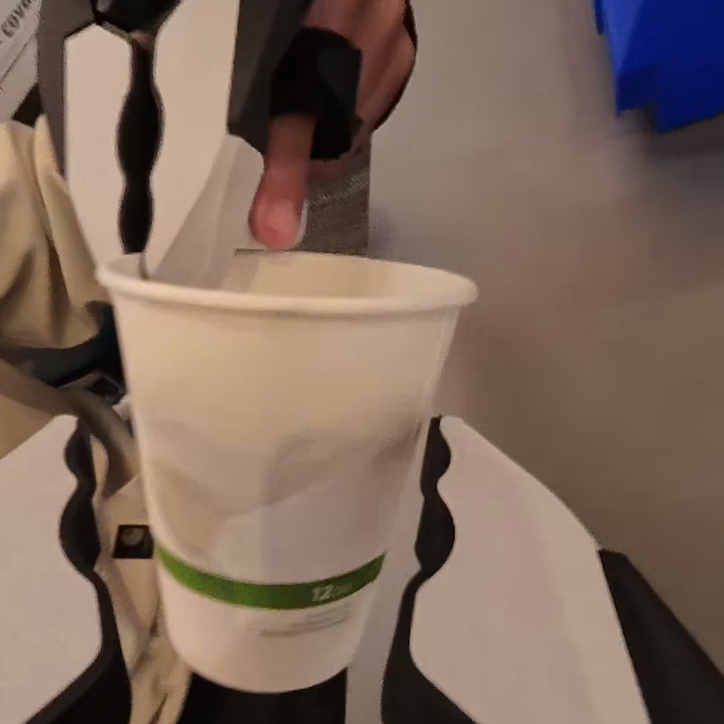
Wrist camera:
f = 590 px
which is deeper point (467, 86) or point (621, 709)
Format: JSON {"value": "point (467, 86)"}
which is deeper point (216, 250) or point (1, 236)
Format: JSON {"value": "point (1, 236)"}
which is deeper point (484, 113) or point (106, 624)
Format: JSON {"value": "point (484, 113)"}
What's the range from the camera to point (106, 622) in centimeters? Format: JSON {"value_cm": 6.7}
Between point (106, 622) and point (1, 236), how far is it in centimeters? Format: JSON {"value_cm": 46.7}
